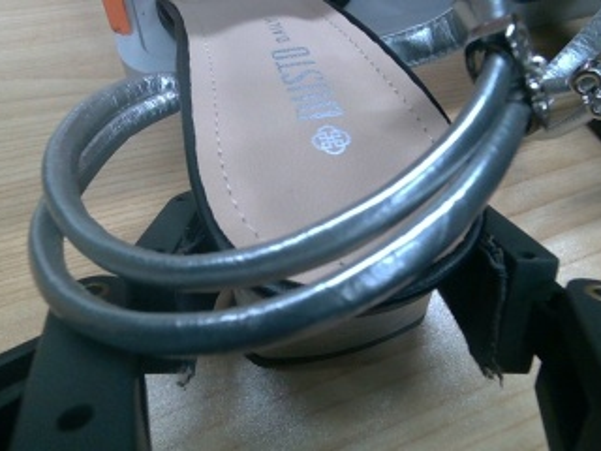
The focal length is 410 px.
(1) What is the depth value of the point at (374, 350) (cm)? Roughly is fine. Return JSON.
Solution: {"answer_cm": 11}
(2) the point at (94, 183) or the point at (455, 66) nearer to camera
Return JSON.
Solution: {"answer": "point at (94, 183)"}
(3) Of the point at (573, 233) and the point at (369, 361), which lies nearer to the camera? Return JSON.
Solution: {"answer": "point at (369, 361)"}
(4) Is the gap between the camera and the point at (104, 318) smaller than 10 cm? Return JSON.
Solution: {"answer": true}
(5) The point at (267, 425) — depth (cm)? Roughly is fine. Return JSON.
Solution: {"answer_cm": 10}
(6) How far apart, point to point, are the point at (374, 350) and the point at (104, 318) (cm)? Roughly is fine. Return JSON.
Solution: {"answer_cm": 7}
